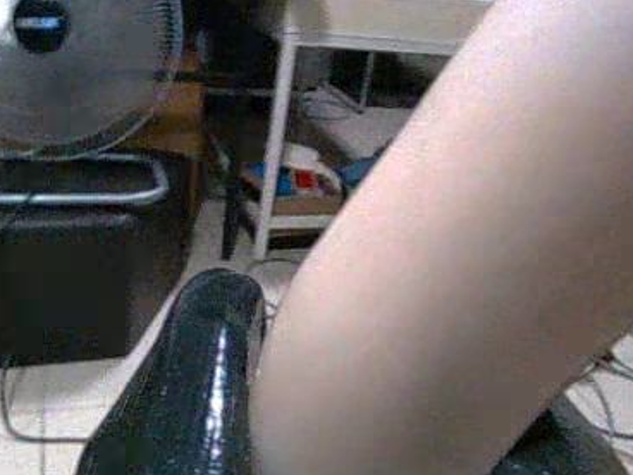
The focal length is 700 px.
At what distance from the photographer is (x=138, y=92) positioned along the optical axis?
109.4cm

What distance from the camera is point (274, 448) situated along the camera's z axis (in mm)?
63

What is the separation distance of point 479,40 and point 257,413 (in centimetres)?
3.9

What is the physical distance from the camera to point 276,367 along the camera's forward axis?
0.211 feet

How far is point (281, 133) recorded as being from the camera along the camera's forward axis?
1.503m

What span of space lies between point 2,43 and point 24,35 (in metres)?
0.043

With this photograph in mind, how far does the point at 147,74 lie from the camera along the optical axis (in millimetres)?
1090

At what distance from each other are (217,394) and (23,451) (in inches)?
42.97

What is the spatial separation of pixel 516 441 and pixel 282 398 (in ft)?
0.069

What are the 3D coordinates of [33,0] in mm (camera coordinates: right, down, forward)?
(-429, -358, 1029)

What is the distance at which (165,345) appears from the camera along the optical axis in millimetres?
75

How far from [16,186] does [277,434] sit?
3.813 feet

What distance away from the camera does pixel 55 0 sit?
103.2 cm

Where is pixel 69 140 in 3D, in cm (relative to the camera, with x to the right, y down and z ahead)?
(-39.3, -15.4, 108.6)

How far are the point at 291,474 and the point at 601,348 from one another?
0.029 metres

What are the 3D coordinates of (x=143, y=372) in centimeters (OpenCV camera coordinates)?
(-2.2, 1.7, 8.5)

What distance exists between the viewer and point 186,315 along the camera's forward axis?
0.256ft

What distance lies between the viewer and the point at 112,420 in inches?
2.81
